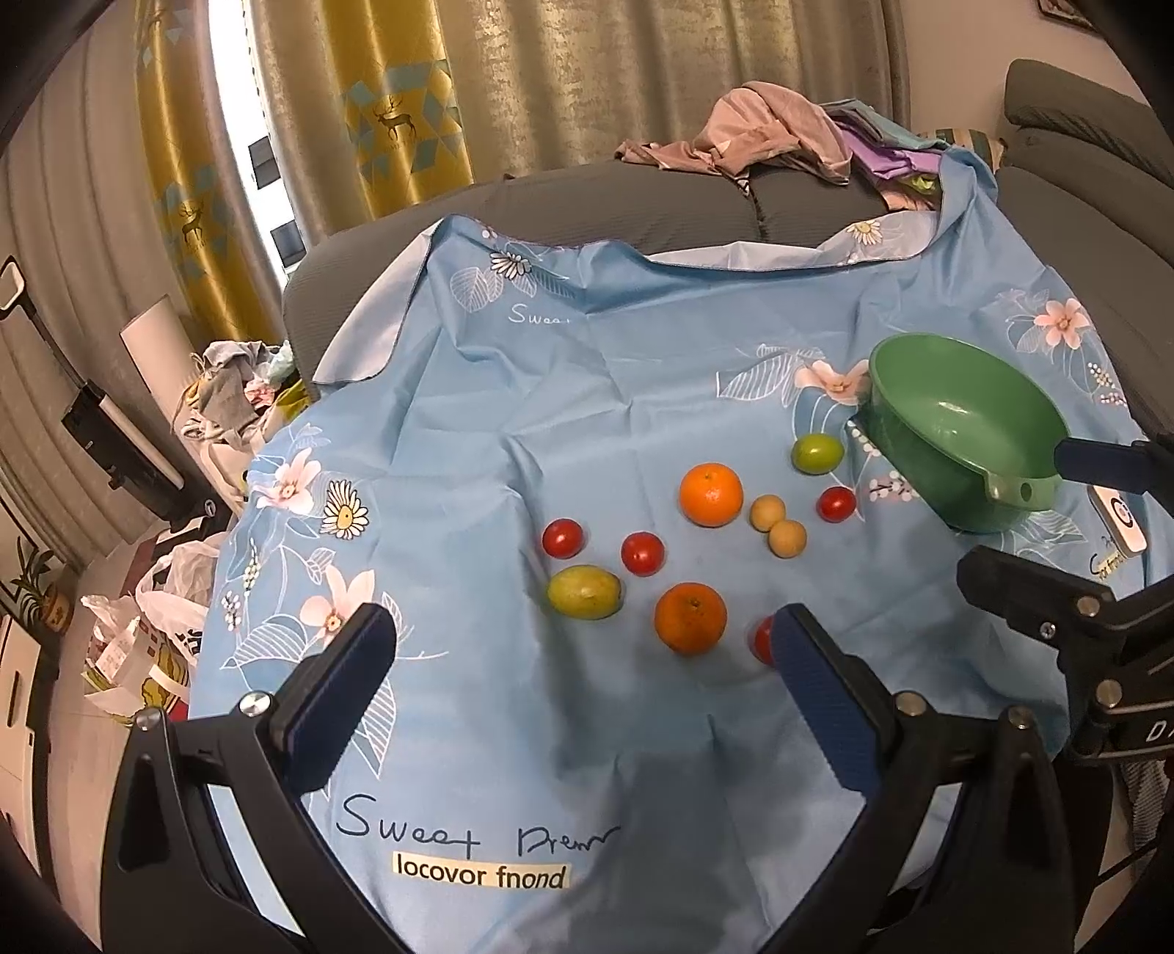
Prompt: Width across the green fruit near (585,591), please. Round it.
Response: about 5 centimetres

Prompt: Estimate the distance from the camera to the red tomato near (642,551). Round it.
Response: about 29 centimetres

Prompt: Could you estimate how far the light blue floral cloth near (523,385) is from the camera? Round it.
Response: about 47 centimetres

